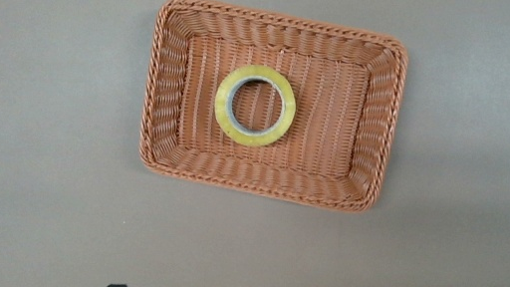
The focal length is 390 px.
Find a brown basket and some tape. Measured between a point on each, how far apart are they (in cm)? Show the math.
Brown basket: pixel (345, 72), depth ≈ 57.6 cm
Tape: pixel (249, 74), depth ≈ 54.2 cm
Gap across the image ≈ 14.2 cm
Depth gap = 57.6 - 54.2 = 3.4 cm
Distance = sqrt(gap across the image^2 + depth gap^2) = sqrt(14.2^2 + 3.4^2) = 14.6 cm
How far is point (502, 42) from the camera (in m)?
0.564
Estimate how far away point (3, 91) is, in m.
0.611
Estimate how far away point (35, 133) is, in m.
0.618
